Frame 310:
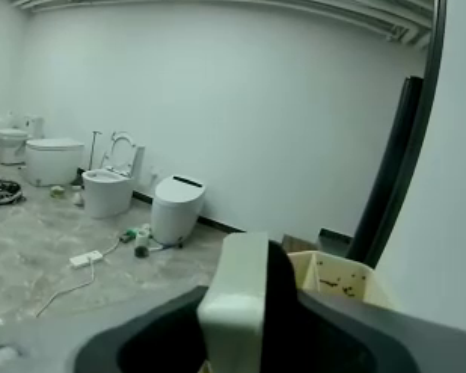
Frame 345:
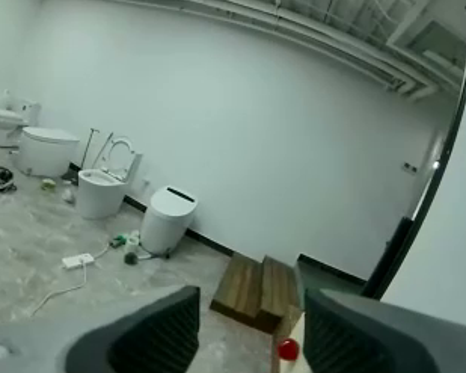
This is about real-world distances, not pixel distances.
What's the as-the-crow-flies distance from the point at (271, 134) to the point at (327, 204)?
0.97 m

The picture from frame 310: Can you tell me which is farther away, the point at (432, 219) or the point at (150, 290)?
The point at (150, 290)

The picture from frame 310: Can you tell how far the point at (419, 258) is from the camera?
0.10 m

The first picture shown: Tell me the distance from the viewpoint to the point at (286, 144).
2.23 m

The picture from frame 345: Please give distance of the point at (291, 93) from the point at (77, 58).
3.07 m

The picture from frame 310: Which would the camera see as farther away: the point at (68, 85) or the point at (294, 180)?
The point at (68, 85)

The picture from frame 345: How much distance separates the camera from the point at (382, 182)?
2.24 m

